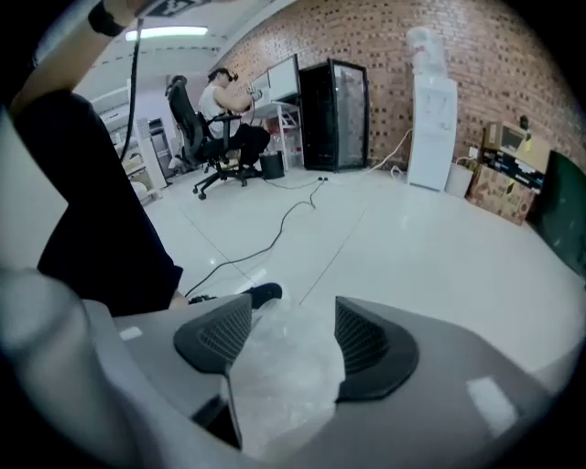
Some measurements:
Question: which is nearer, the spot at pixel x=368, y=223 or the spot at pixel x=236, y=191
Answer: spot at pixel x=368, y=223

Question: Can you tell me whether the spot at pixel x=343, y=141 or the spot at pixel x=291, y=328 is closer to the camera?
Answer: spot at pixel x=291, y=328

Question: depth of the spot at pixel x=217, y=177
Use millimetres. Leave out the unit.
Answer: 1225

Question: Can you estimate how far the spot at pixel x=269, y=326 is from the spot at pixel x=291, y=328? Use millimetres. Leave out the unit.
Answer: 51

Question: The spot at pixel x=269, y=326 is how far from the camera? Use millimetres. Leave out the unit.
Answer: 276

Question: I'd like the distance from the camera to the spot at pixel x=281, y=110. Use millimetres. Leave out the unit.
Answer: 1268

